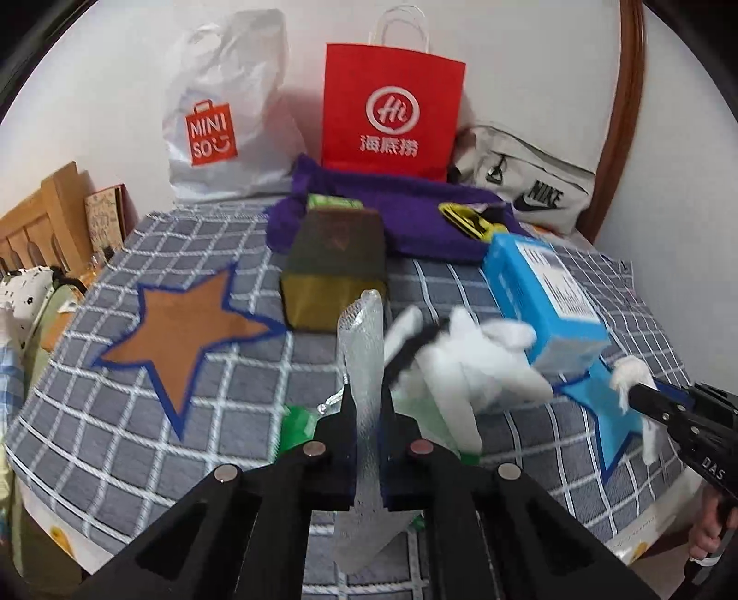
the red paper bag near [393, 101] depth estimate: 35.2 cm.
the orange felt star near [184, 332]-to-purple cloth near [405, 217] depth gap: 18.1 cm.
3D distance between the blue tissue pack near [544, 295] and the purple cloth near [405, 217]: 24.5 cm.
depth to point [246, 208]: 38.2 cm.
